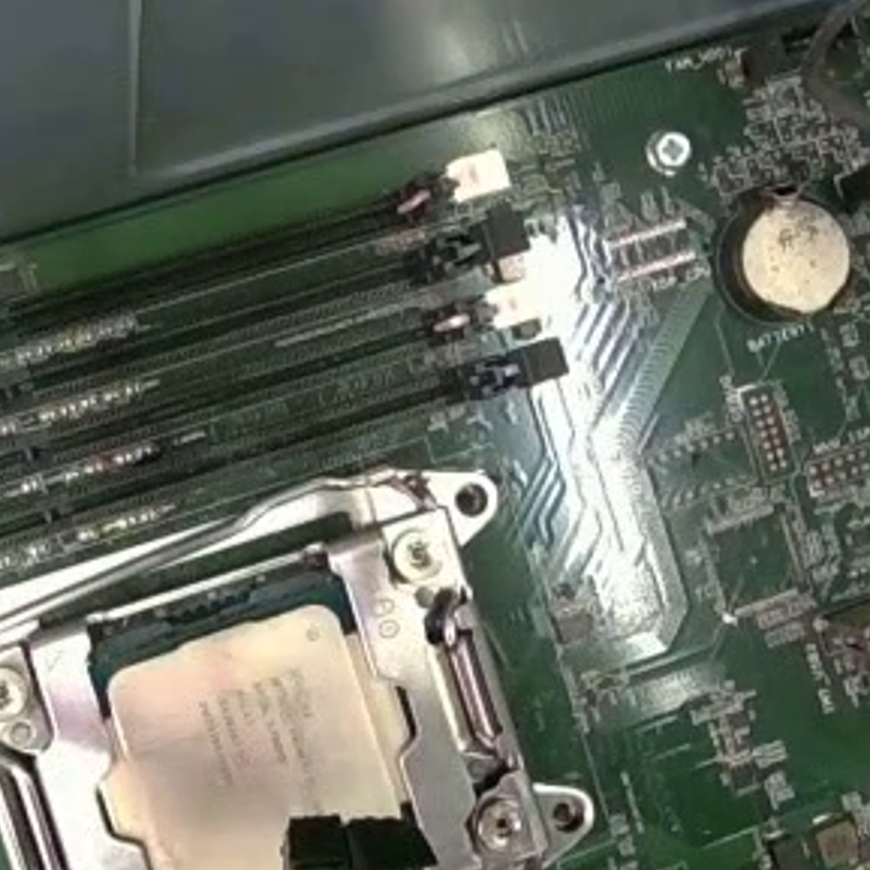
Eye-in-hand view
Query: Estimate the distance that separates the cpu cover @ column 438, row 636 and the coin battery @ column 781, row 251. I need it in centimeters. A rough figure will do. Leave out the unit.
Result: 9
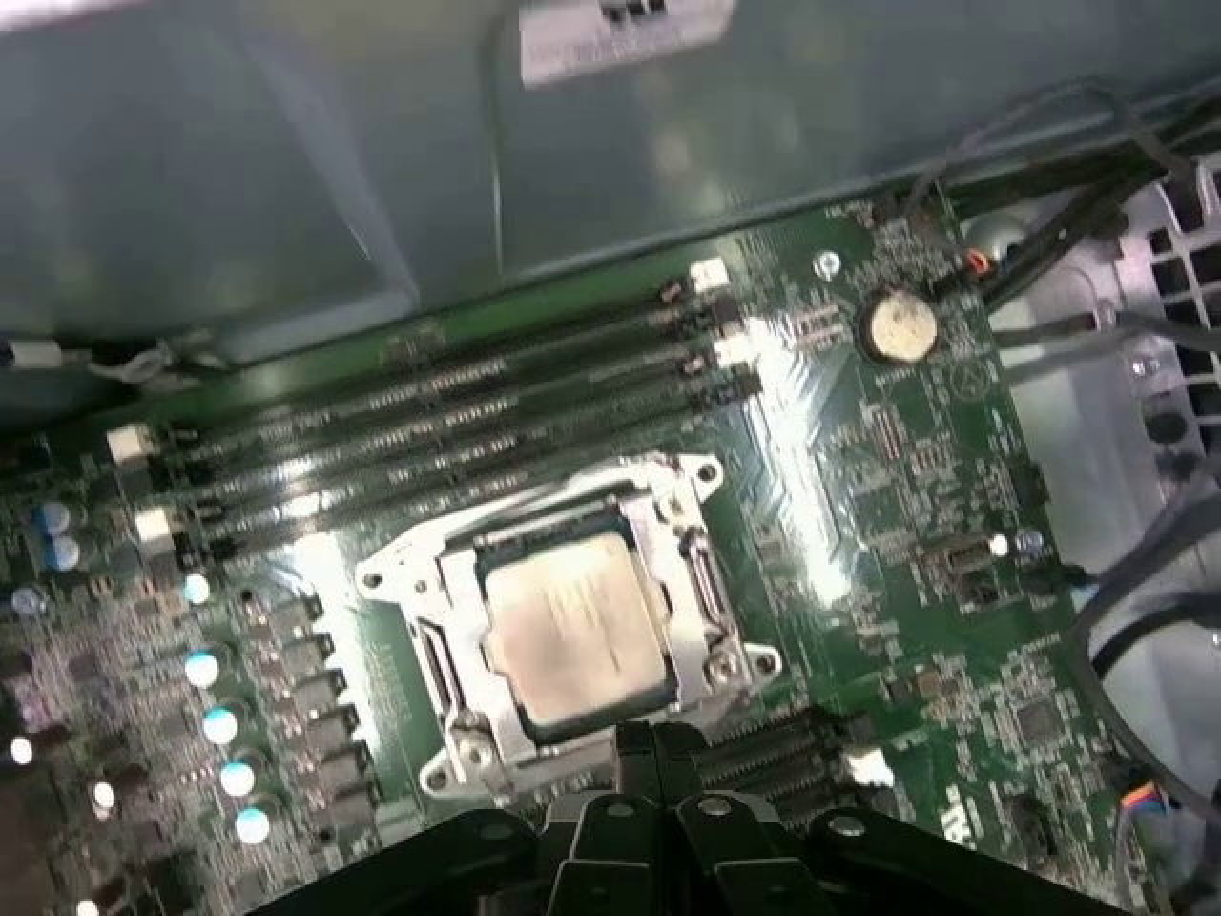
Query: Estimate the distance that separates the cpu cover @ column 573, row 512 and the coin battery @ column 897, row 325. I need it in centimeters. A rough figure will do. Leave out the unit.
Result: 11
